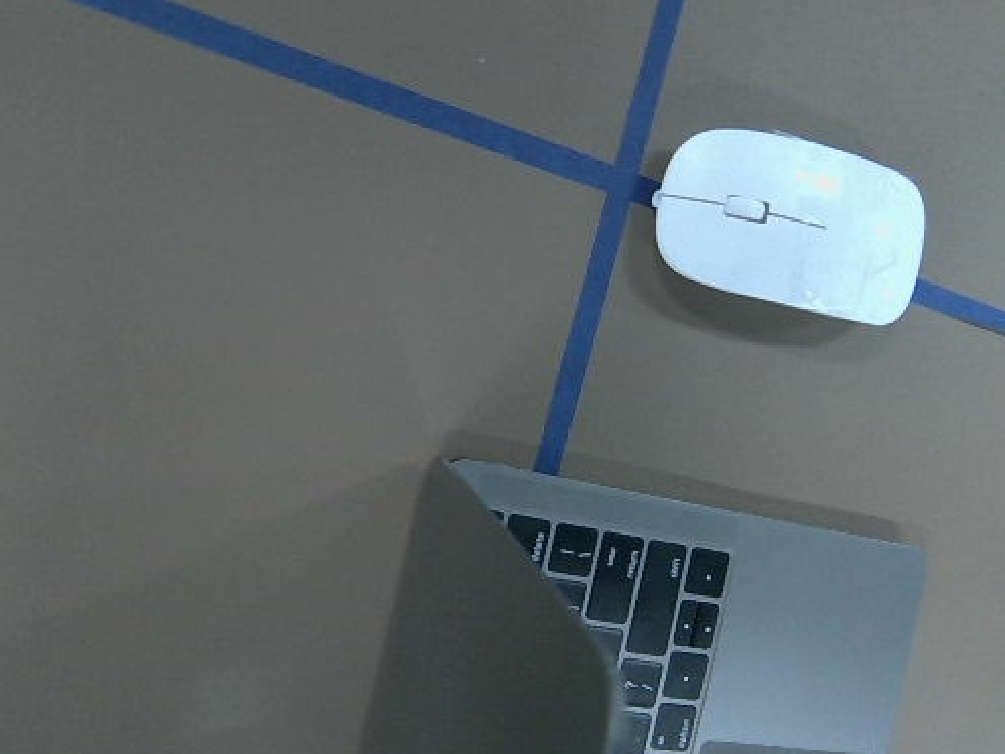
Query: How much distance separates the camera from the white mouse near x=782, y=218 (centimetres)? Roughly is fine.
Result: 33 centimetres
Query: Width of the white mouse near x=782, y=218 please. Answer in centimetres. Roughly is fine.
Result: 6 centimetres
